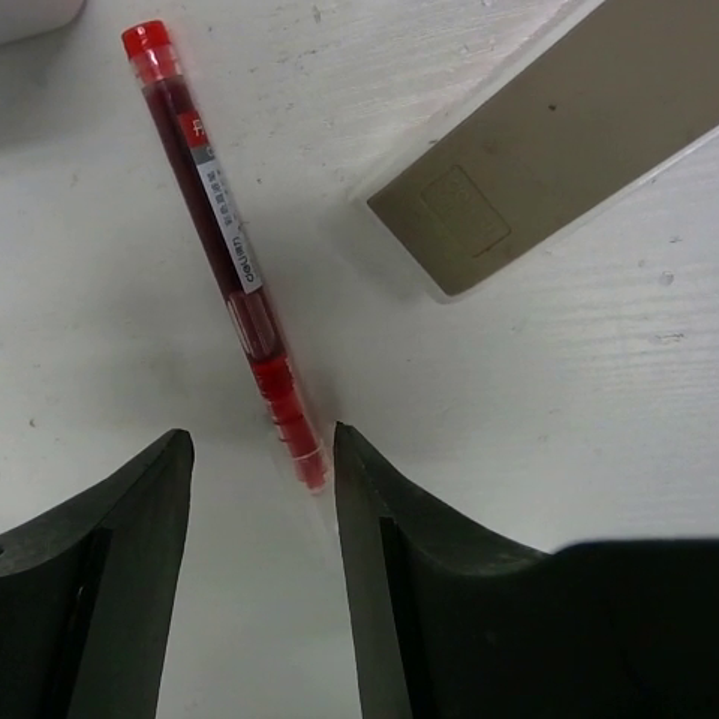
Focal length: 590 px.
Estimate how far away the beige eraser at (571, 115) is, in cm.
8.9
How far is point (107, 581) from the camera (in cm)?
7.4
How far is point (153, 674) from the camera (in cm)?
10.2
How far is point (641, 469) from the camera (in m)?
0.147
